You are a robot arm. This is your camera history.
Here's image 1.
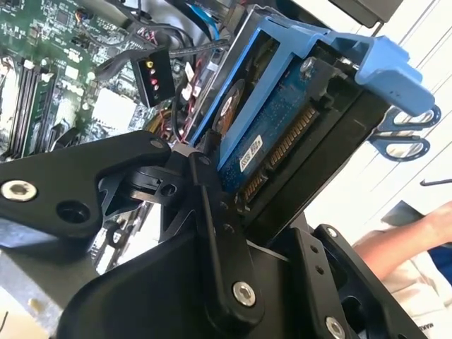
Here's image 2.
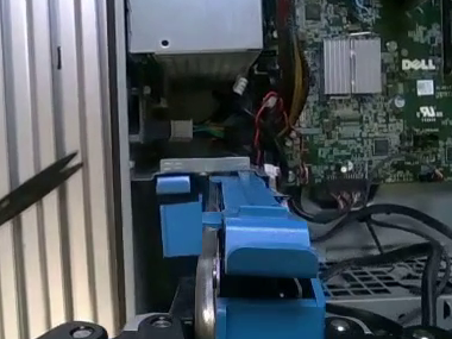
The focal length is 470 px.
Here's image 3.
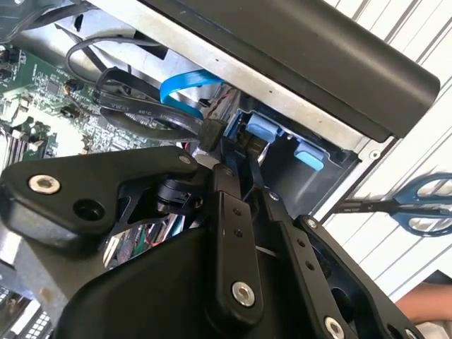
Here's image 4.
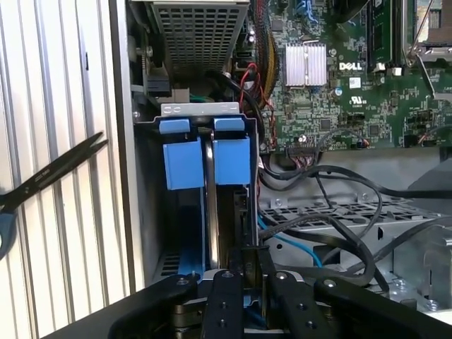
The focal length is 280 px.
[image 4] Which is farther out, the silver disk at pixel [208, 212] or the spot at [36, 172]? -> The spot at [36, 172].
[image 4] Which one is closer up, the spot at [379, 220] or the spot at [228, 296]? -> The spot at [228, 296].
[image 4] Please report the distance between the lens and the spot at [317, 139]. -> 12 in.
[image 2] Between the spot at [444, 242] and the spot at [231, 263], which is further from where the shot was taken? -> The spot at [444, 242].
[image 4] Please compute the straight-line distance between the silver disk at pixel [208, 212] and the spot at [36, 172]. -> 9 in.
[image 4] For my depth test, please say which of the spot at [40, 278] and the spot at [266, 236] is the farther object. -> The spot at [40, 278].
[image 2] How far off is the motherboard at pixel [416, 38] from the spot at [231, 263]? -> 13 in.
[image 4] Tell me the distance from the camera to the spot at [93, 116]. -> 12 in.
